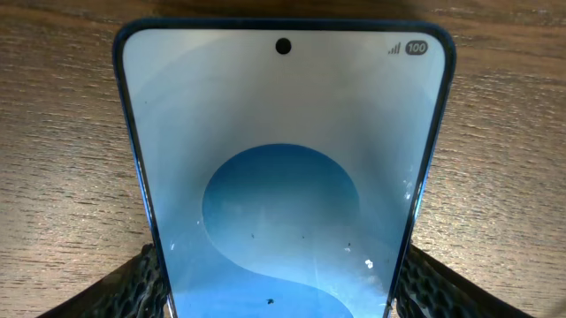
Prompt: Fingertips to the phone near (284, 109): how far, in inches?
Response: approximately 2.1 inches

